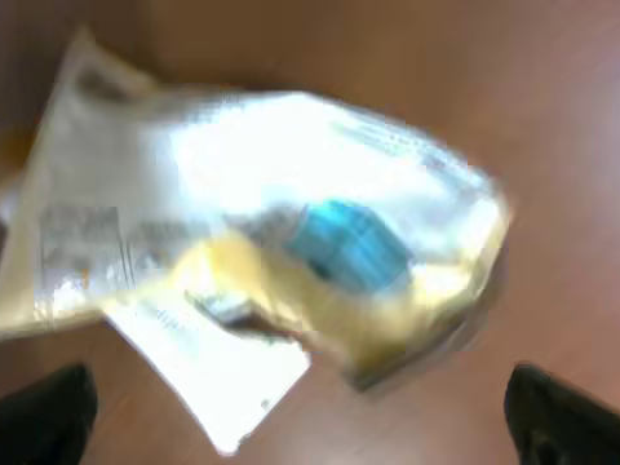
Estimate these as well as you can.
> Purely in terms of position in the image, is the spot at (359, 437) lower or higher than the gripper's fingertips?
lower
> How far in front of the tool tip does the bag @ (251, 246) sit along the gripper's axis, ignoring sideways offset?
approximately 0.086 metres
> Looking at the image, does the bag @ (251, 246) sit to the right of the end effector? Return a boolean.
false
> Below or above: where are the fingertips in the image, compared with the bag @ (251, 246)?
below
